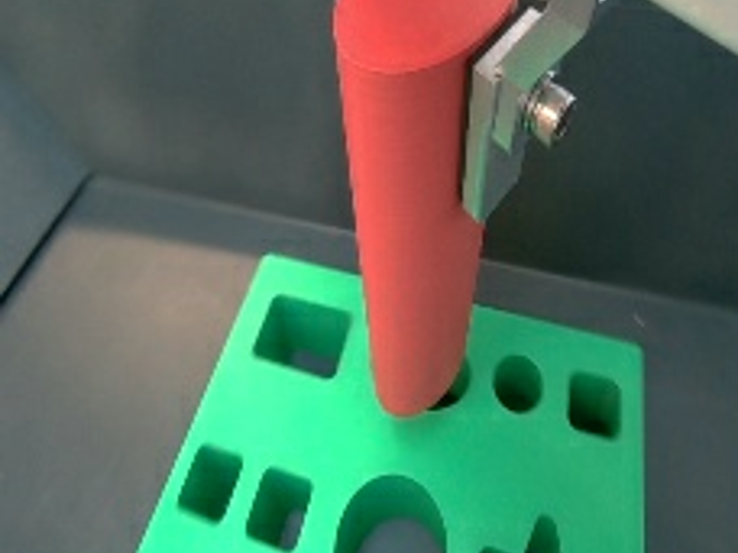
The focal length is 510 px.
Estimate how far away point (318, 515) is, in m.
0.24
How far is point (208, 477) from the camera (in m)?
0.28
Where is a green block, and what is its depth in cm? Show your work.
Pixel: (532, 451)
Opposite edges: (179, 455), (642, 455)
Span in pixels = 642 - 179 = 463 px
Physical span ≈ 23.7 cm
Distance = focal length * physical span / span in pixels = 510 * 23.7 / 463 = 26.1 cm
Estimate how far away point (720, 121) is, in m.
0.29
